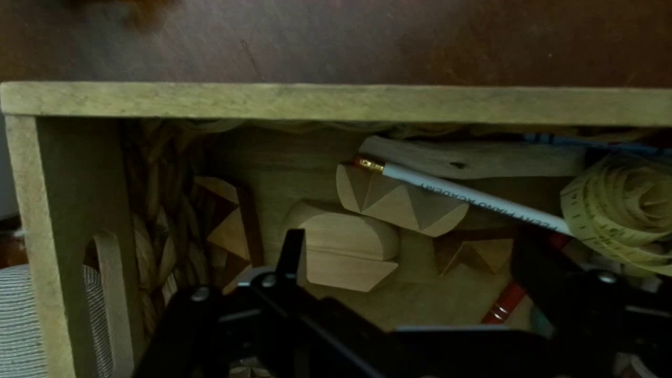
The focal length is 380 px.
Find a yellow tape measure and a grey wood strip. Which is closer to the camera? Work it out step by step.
Yellow tape measure: at (622, 204), depth ≈ 17.4 cm
Grey wood strip: at (482, 157), depth ≈ 20.5 cm
Depths: 17.4 < 20.5
Closer to the camera: yellow tape measure
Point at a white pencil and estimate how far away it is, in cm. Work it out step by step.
Position in the image: (472, 199)
Edges: (356, 158), (568, 228)
Apparent size = √((568 − 356)² + (228 − 158)²) = 223 px
True size ≈ 11.5 cm
Distance from the camera = focal length × true size / apparent size = 380 × 11.5 / 223 = 19.6 cm
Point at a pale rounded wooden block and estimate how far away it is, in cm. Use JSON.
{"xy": [347, 235], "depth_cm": 21.7}
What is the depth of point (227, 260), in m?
0.24
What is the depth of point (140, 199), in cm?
18.8
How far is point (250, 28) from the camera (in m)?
0.23
